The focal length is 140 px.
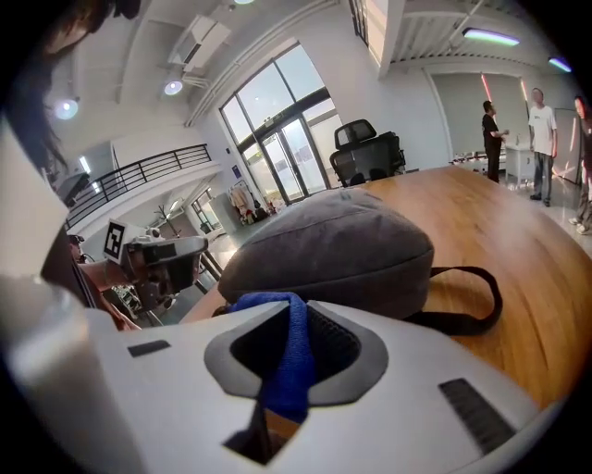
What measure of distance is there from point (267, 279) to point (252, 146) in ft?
17.531

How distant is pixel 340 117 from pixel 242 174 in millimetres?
3640

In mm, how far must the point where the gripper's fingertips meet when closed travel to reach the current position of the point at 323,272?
46

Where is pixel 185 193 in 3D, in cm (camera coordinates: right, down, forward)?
(-478.1, -164.9, 497.9)

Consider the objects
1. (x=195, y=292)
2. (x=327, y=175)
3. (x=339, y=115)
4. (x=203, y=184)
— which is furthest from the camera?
(x=203, y=184)

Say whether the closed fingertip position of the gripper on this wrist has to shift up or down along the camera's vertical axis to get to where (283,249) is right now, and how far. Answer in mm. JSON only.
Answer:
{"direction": "up", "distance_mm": 32}

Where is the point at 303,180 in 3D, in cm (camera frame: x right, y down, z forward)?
(23.0, -165.6, 427.2)

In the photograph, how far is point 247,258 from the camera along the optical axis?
194 mm

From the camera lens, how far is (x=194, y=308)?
0.365 meters

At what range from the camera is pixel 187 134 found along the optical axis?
3.922m

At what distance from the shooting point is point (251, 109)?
3.571 metres

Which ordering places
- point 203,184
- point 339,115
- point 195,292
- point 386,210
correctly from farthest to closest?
point 203,184
point 339,115
point 195,292
point 386,210

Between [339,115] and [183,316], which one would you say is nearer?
[183,316]

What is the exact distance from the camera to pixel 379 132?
2491mm

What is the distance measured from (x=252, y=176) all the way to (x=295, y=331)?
18.258 ft

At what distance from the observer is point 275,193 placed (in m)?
4.981

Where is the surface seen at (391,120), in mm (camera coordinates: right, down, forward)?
(2091, -2452, 2225)

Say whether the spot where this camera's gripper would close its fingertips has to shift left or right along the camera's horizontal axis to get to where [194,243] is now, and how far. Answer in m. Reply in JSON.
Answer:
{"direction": "left", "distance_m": 0.153}

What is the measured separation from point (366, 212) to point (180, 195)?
6.879m

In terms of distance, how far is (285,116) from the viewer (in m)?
3.346

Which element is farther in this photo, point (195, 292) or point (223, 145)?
point (223, 145)

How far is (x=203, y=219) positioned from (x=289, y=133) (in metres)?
5.455

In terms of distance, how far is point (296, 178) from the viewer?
4.306m

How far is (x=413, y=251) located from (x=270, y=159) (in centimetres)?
499.0

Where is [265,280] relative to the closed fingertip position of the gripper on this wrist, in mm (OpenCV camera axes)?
(-30, 5, 56)

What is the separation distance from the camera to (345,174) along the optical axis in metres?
1.127

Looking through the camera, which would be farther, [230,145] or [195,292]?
[230,145]
